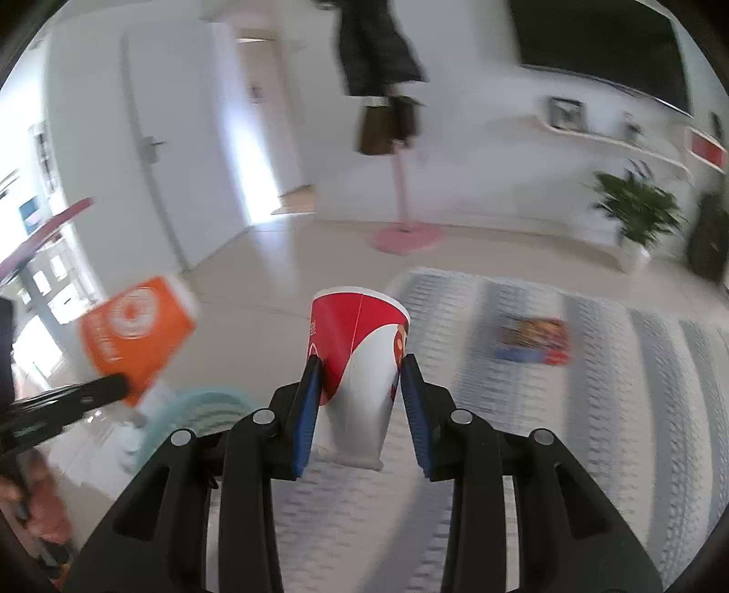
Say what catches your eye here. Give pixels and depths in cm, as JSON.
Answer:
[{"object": "colourful flat packet", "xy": [533, 340], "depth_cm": 27.0}, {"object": "basket", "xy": [201, 411], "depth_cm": 40.3}, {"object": "orange cup", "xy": [137, 329], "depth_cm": 15.4}]

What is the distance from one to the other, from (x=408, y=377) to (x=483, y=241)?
140.2 cm

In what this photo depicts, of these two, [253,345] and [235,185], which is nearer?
[253,345]

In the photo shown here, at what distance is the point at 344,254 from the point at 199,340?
2.740 ft

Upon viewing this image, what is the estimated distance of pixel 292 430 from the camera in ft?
0.261

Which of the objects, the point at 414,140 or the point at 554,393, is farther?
the point at 414,140

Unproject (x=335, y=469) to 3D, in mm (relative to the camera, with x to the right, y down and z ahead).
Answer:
(-26, 154, 216)

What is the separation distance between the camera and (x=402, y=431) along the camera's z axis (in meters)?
0.239

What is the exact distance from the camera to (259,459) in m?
0.066

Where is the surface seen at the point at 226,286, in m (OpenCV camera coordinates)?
(-0.765, -0.055, 1.424)

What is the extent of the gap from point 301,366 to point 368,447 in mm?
807

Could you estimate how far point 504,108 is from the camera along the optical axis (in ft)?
3.348

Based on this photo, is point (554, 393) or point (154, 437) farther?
point (154, 437)

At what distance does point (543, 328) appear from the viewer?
0.280 m

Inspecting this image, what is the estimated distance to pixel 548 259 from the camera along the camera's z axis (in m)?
1.114

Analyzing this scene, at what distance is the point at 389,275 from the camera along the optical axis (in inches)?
47.80

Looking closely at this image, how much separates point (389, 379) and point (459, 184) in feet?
4.964

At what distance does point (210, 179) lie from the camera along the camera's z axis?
5.741 feet
